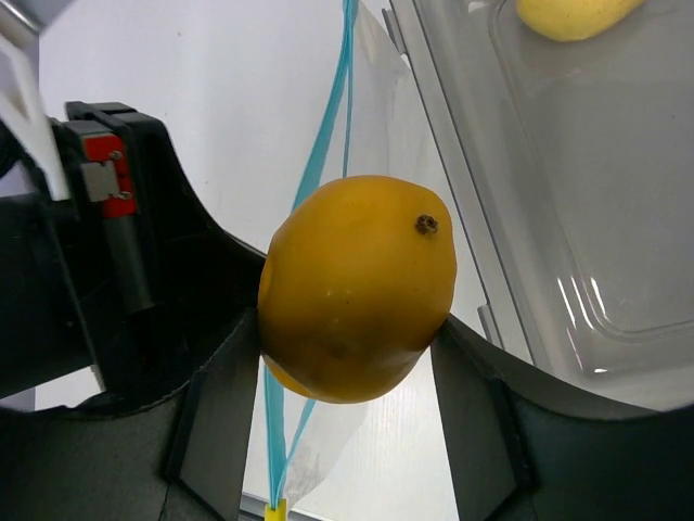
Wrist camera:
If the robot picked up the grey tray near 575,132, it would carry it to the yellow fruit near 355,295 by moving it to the left in the frame.
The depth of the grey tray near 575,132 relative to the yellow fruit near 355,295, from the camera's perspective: farther.
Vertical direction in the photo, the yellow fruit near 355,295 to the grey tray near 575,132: up.
